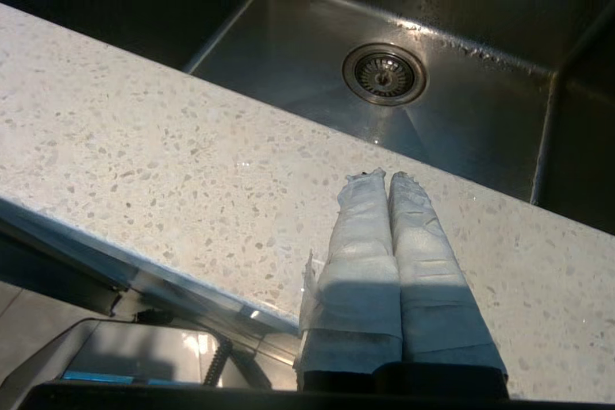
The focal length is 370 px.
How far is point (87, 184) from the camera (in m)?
0.171
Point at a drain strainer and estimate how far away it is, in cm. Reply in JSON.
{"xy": [384, 73], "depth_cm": 52.8}
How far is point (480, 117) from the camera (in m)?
0.501
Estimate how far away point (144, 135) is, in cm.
18.5
